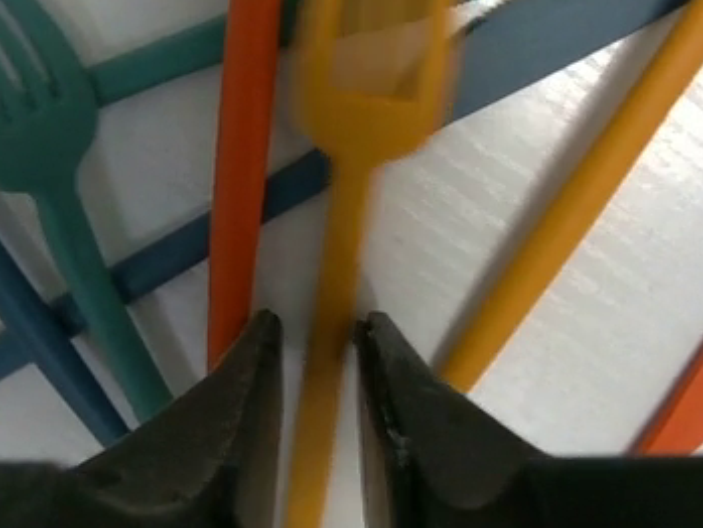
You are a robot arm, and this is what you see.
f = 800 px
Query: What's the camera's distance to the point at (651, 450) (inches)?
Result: approximately 6.4 inches
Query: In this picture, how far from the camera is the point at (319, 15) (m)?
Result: approximately 0.119 meters
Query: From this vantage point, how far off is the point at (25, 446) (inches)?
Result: approximately 6.5 inches
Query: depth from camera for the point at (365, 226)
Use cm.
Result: approximately 14.0 centimeters
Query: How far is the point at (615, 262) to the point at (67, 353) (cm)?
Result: approximately 10.4 centimeters
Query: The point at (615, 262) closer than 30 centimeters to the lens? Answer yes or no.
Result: yes
